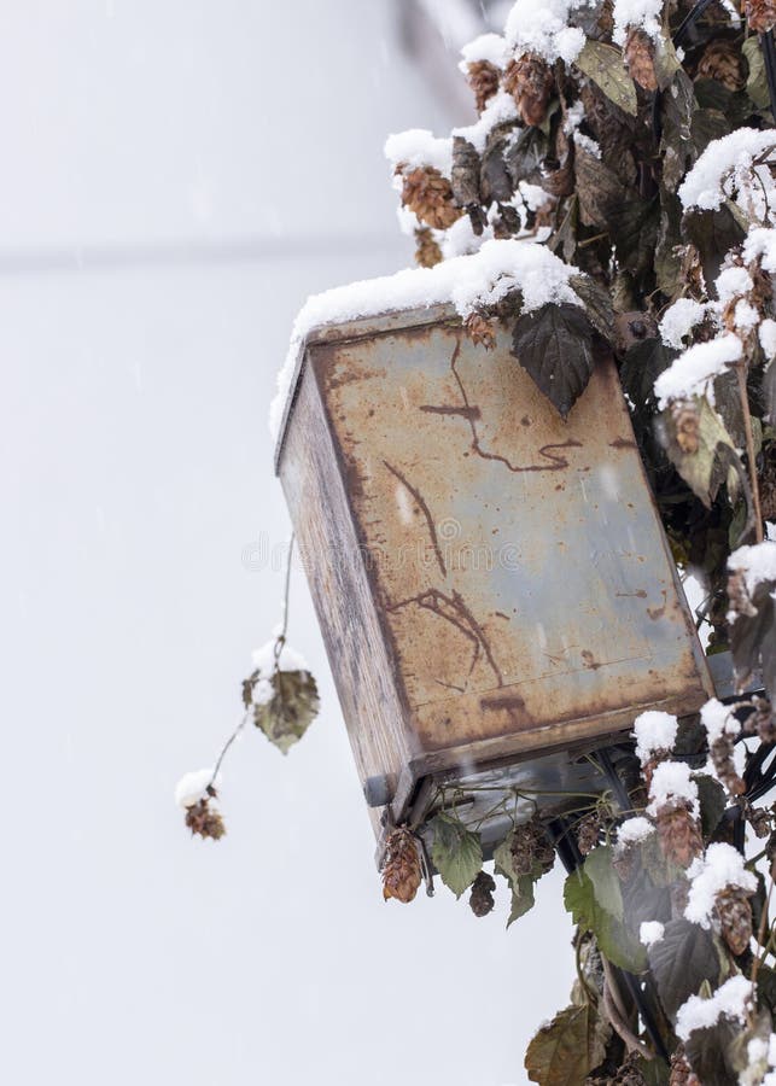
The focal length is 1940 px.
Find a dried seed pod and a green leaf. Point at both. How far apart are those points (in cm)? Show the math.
Dried seed pod: at (401, 866), depth ≈ 95.8 cm
Green leaf: at (555, 351), depth ≈ 92.0 cm
Offset in the image plane ≈ 26.1 cm
Depth offset = 95.8 − 92.0 = 3.8 cm
Straight-line distance = √(offset in the image plane² + depth offset²) = √(26.1² + 3.8²) = 26.4 cm
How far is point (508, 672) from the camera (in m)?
0.897
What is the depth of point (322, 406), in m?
0.934
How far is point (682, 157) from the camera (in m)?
0.999
